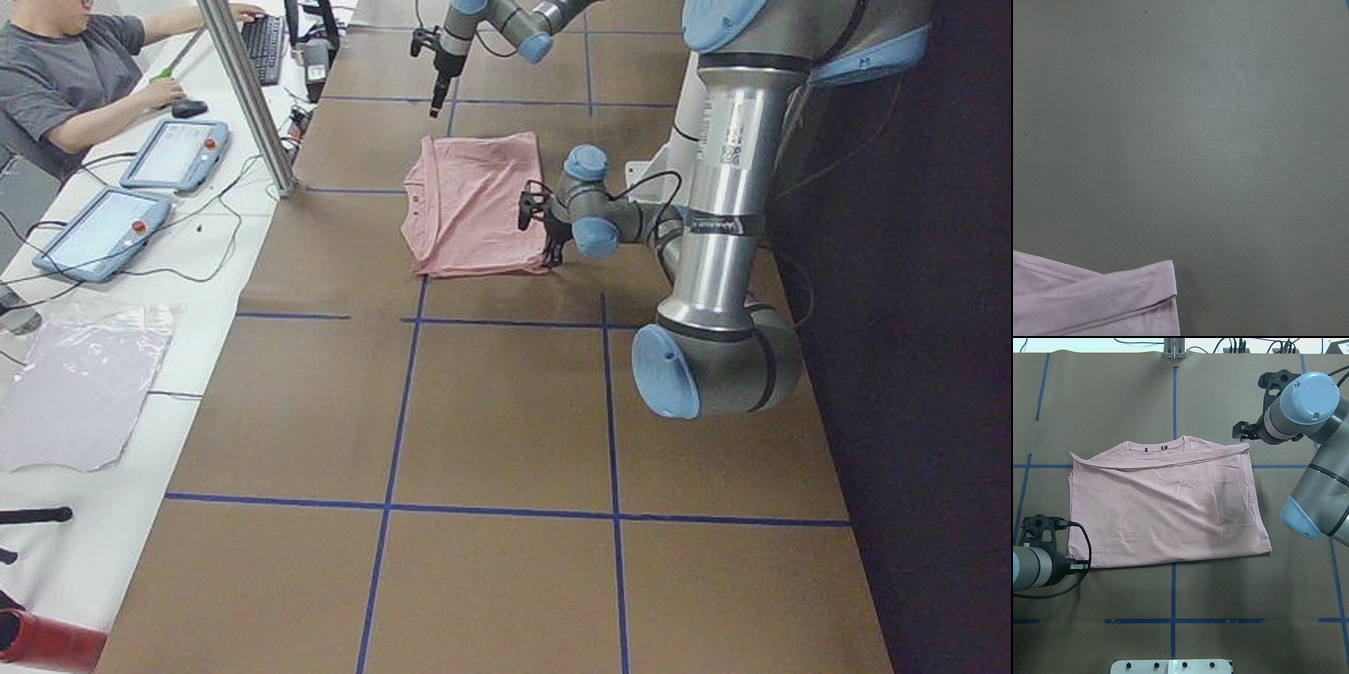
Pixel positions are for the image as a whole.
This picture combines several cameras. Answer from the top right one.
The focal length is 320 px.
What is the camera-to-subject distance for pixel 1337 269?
257 mm

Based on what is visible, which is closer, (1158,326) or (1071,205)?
(1158,326)

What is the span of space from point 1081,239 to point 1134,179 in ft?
0.213

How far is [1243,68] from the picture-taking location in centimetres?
31.7

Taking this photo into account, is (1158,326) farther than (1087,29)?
No

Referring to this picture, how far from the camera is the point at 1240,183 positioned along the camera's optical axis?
278mm

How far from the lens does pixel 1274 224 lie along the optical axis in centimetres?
26.7

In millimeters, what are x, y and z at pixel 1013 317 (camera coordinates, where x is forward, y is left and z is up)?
(237, 126, -113)

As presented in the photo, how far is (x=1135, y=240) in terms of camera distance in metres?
0.260

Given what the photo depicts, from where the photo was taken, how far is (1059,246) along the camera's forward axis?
257 millimetres

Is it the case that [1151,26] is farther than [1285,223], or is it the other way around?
[1151,26]

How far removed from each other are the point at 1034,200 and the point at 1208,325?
17.1 centimetres

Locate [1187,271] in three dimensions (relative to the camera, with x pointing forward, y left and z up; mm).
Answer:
(253, -5, -81)

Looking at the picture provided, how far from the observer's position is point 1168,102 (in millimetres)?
304

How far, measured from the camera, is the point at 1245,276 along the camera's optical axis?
0.253m

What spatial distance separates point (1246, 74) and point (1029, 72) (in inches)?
8.38

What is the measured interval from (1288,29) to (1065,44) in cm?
22.8
